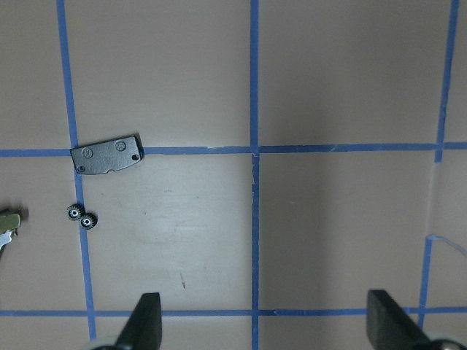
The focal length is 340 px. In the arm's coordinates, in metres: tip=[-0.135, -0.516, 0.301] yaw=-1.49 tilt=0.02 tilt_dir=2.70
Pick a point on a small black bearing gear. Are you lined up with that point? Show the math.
Small black bearing gear: pixel (75, 211)
Where the gripper would land: (248, 189)
Gap right in the picture ≈ -0.236 m
Gap up in the picture ≈ -0.024 m
Picture right, in the arm's axes = (cos(yaw), sin(yaw)) = (cos(-1.49), sin(-1.49)) = (0.081, -0.997)
Picture up, in the arm's axes = (-sin(yaw), cos(yaw)) = (0.997, 0.081)
Move = gap right × picture right + gap up × picture up = -0.236 × (0.081, -0.997) + (-0.024) × (0.997, 0.081) = (-0.043, 0.233) m
Goal = tip + move = (-0.135, -0.516) + (-0.043, 0.233) = (-0.178, -0.283) m
Distance to move = √((-0.043)² + 0.233²) = 0.237 m
Lined up (within 0.02 m)? 0.237 ≥ 0.02, so no
